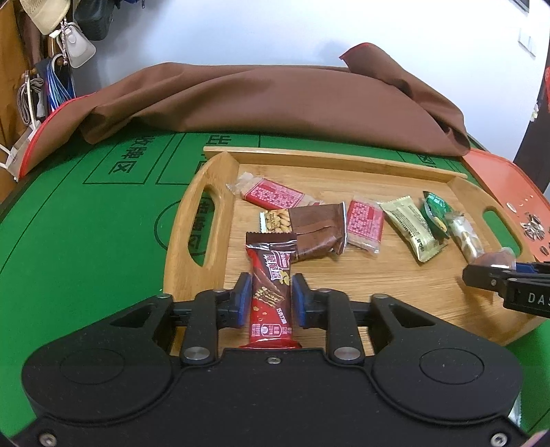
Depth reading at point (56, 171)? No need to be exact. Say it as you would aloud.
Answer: Twenty-eight centimetres
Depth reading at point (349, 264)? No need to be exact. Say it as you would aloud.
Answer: Twenty centimetres
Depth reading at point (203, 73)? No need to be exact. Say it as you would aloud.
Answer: Thirty-five centimetres
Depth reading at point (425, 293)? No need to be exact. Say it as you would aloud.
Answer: Eighteen centimetres
